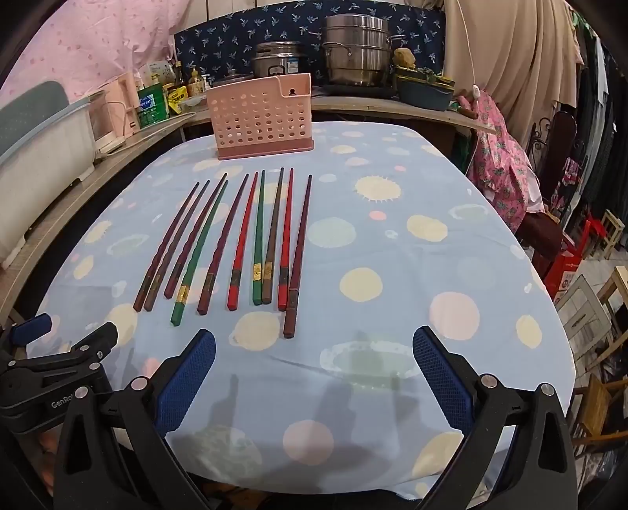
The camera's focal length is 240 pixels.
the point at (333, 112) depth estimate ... 0.666 meters
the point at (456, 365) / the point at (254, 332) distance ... 0.137 meters
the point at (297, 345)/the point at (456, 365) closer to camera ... the point at (456, 365)
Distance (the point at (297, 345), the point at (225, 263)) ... 0.108 meters
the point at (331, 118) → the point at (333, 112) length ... 0.023 meters
